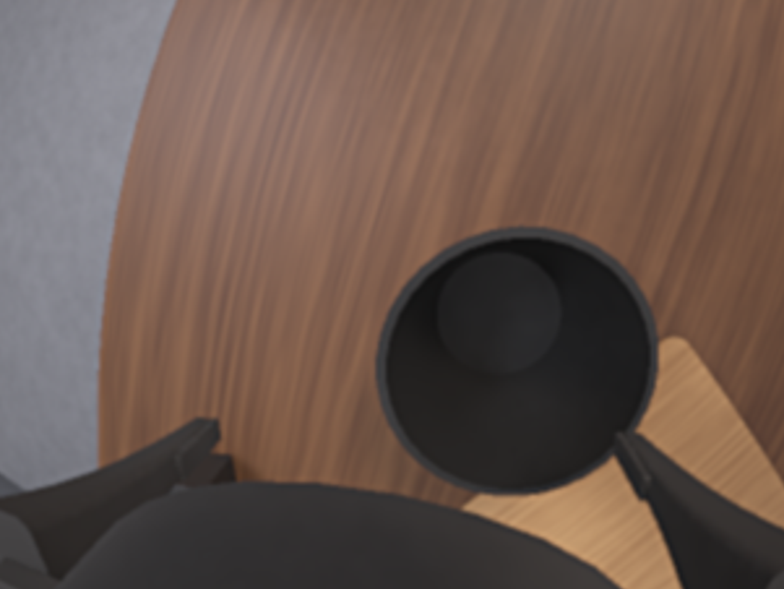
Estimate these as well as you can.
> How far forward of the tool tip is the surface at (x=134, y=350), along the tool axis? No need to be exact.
110 millimeters
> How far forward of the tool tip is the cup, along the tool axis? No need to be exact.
109 millimeters
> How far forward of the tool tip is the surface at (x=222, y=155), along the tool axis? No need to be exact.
110 millimeters
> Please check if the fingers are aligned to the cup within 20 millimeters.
no
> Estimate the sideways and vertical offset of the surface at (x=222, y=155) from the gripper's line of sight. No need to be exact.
left: 97 millimeters, then up: 79 millimeters
